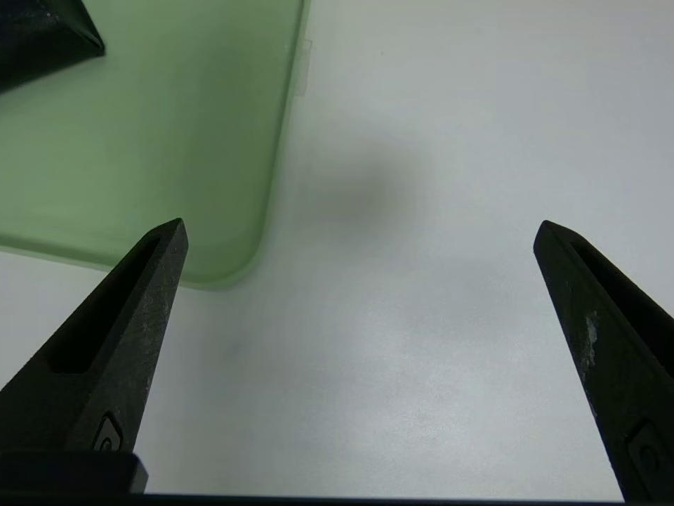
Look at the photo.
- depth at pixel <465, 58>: 24.8 centimetres
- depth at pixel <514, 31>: 24.9 centimetres
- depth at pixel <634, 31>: 24.9 centimetres
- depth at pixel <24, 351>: 24.8 centimetres
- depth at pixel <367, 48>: 24.8 centimetres
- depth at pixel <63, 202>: 24.6 centimetres
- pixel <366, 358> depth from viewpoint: 24.9 centimetres
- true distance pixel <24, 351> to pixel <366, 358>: 19.3 centimetres
